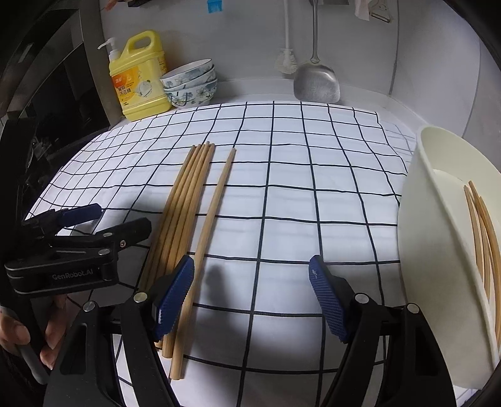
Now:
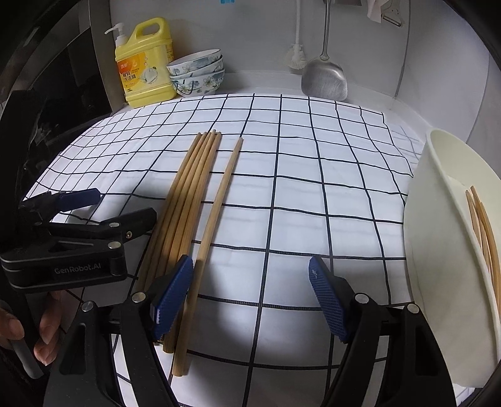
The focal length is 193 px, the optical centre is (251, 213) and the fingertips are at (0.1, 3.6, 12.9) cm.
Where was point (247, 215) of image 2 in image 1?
[239, 226]
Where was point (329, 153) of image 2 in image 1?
[321, 158]
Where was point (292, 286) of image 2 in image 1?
[284, 293]
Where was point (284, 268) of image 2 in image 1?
[276, 276]
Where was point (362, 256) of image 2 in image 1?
[354, 262]
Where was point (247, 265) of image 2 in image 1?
[239, 275]
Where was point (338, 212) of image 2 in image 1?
[329, 218]
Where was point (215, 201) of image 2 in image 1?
[208, 213]
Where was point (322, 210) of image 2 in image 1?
[313, 217]
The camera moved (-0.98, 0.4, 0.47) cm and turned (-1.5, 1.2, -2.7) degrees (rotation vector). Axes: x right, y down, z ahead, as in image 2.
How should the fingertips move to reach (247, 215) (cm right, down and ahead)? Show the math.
In image 1: (239, 226)
Lens distortion: too large to triangulate
Estimated depth ≈ 15.2 cm
Right of the camera = (x − centre x) × depth ÷ focal length = (247 − 251) × 15.2 ÷ 193 = -0.3 cm
Down from the camera = (y − centre y) × depth ÷ focal length = (215 − 213) × 15.2 ÷ 193 = 0.2 cm
Offset = (right, down, depth) − fingertips = (-0.3, 0.2, 15.2) − (0.1, 3.6, 12.9) = (-0.4, -3.4, 2.3) cm
Is that point where the fingertips would close? no
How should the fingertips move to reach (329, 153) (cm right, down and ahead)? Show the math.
In image 1: (321, 158)
Lens distortion: small
With the camera's turn undone = (321, 158) rotated by (1.5, -1.2, 2.7) degrees = (320, 156)
Disparity in x = 320 − 329 = -9 px, too small to triangulate
Estimated depth ≈ 20.3 cm
Right of the camera ≈ 9.1 cm
Down from the camera ≈ -7.0 cm
Offset = (right, down, depth) − fingertips = (9.1, -7.0, 20.3) − (0.1, 3.6, 12.9) = (9.0, -10.6, 7.4) cm
Is that point where the fingertips would close? no
